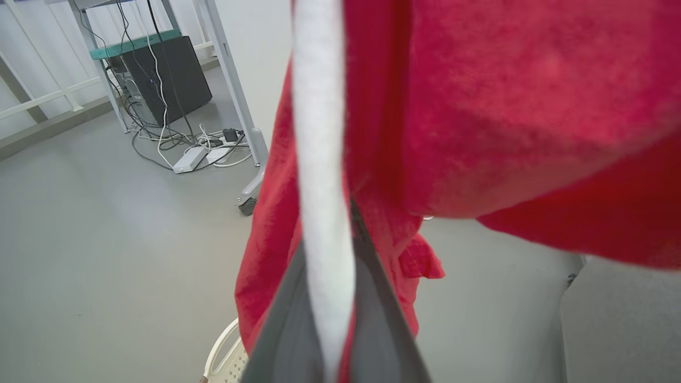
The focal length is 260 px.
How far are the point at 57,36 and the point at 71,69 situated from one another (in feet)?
0.790

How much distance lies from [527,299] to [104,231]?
1345mm

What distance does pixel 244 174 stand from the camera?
3.683 feet

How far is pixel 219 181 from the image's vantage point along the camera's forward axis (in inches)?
43.22

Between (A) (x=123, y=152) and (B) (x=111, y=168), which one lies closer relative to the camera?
(B) (x=111, y=168)

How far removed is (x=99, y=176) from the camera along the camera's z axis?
1.268 m

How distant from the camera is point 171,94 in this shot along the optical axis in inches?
65.73

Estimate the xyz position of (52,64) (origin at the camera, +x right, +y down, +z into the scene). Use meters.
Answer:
(-2.114, -0.936, 1.800)

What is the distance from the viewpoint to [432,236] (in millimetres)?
742

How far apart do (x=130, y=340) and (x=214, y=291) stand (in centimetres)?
21.3

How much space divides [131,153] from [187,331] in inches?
49.66

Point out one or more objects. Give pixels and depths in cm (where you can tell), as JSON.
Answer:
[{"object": "basket handle", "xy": [221, 351]}, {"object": "black computer case", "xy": [164, 80], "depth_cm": 160.7}, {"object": "power strip", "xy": [187, 159], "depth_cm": 123.4}]

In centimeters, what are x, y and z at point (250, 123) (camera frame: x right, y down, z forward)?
(-29.7, -22.9, 88.8)

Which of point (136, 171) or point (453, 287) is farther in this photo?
point (136, 171)

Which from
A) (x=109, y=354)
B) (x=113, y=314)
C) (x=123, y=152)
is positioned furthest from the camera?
(x=123, y=152)

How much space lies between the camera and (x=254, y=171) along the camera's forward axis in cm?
112.7

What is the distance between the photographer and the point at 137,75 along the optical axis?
145.9 cm

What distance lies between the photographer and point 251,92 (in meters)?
0.804
